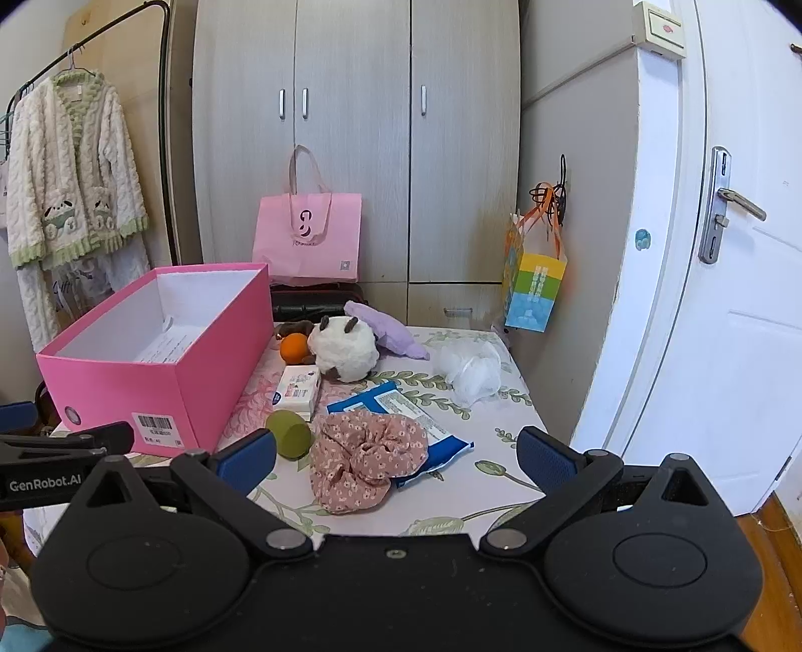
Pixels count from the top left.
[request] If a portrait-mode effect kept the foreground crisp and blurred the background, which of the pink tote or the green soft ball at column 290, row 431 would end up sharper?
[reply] the green soft ball
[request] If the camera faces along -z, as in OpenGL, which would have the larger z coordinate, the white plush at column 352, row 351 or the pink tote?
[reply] the white plush
